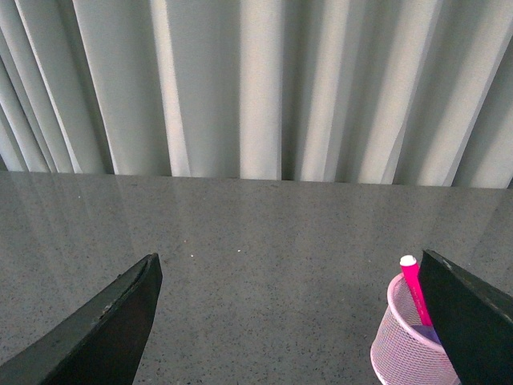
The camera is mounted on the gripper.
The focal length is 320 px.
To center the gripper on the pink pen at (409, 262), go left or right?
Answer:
Easy: right.
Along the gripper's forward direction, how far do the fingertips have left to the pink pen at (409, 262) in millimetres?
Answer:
Around 131 millimetres forward.
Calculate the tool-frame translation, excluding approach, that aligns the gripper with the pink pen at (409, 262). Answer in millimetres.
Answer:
Move the gripper 123 millimetres right and 116 millimetres down.
